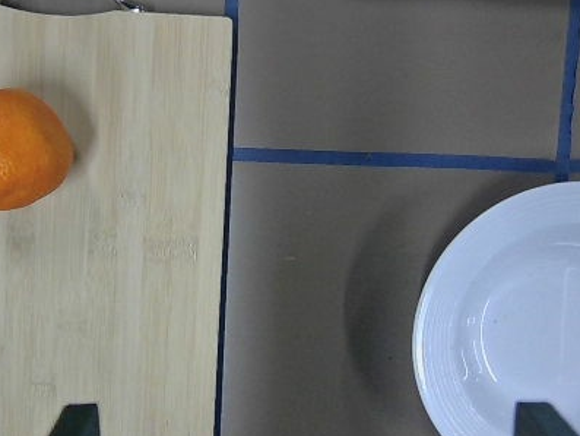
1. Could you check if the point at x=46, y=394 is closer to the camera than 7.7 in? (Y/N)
N
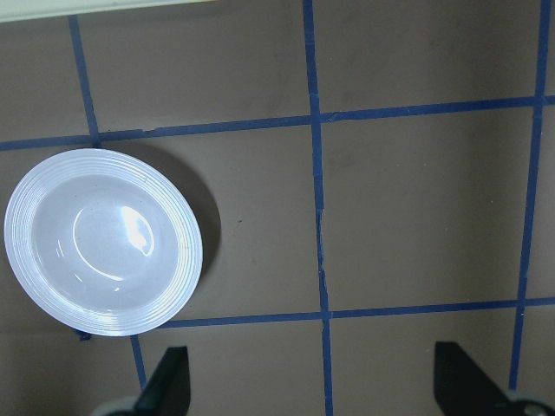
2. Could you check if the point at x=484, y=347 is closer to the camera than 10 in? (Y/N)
N
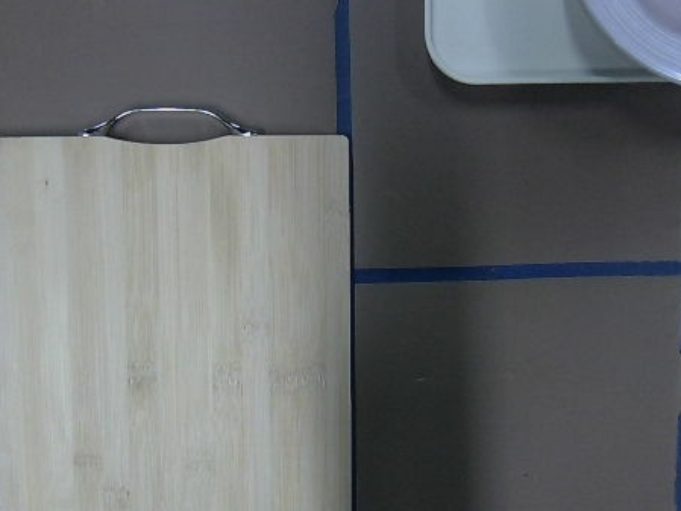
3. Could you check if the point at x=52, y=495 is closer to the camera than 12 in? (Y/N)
N
